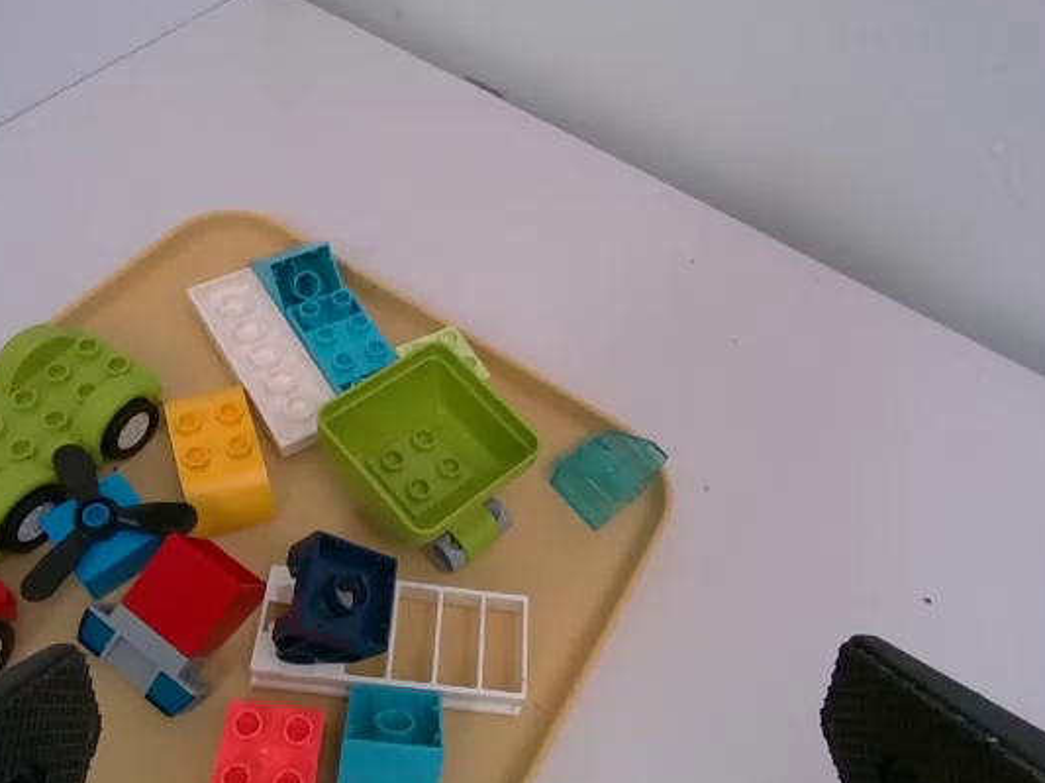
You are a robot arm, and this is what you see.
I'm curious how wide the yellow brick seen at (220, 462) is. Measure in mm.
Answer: Around 33 millimetres, I'd say.
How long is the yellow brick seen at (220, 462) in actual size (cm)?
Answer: 5.7 centimetres, roughly.
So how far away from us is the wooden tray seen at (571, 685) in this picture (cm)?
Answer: Close to 28.8 centimetres.
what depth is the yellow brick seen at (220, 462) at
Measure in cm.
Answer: It's roughly 29.5 centimetres from the lens.
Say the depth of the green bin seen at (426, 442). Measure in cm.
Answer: Looks like 31.3 centimetres.
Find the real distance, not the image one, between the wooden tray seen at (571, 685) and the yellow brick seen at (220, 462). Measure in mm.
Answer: That's roughly 159 millimetres.
